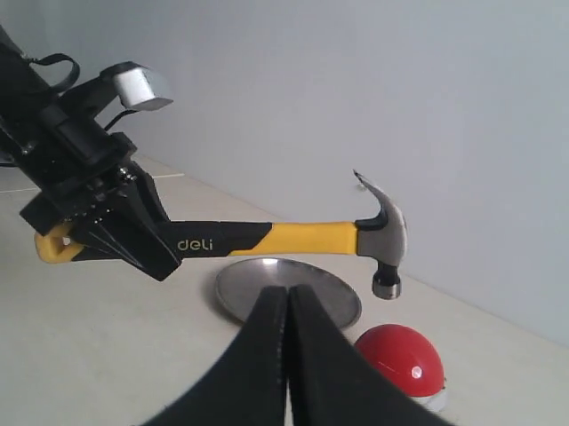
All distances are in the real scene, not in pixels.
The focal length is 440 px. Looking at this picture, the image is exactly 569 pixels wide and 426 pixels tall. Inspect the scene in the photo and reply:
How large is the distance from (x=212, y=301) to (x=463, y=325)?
0.357m

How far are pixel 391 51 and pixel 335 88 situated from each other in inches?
4.79

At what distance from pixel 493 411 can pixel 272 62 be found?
27.47 inches

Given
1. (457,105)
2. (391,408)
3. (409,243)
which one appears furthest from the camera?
(409,243)

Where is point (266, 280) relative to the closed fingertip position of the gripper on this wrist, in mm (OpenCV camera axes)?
(-27, 93, 528)

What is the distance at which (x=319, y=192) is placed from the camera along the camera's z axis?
2.832ft

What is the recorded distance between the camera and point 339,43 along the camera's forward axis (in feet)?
2.570

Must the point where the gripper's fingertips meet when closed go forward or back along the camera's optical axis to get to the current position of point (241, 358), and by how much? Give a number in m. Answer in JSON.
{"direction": "back", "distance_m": 0.039}

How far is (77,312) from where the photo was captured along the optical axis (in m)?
0.513

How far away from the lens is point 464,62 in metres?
0.652

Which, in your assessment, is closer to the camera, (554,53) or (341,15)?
(554,53)

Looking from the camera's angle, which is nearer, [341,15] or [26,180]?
[341,15]

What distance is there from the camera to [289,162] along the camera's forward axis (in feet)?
2.959

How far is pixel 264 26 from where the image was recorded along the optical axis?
88.7cm

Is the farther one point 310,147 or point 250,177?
point 250,177

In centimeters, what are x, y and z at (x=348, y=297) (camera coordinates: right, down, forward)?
(9.2, 14.6, 62.6)

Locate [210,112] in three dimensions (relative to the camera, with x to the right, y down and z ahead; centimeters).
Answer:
(-17.3, -19.7, 103.7)

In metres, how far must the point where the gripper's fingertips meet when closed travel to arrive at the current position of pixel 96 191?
0.272

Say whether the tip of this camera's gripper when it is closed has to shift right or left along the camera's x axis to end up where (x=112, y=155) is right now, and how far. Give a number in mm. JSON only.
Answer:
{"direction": "left", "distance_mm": 135}

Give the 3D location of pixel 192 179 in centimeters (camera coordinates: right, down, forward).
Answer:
(-22.7, -4.0, 109.6)

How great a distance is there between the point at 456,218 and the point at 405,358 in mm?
338

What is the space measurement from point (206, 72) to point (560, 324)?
2.753 feet

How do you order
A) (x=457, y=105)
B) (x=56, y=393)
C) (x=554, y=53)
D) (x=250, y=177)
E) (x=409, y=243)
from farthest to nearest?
(x=250, y=177) → (x=409, y=243) → (x=457, y=105) → (x=554, y=53) → (x=56, y=393)

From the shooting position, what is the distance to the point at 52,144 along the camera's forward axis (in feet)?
1.100

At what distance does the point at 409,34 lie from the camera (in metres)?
0.699

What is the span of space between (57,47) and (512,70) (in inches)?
56.33

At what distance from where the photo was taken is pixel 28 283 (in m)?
0.553
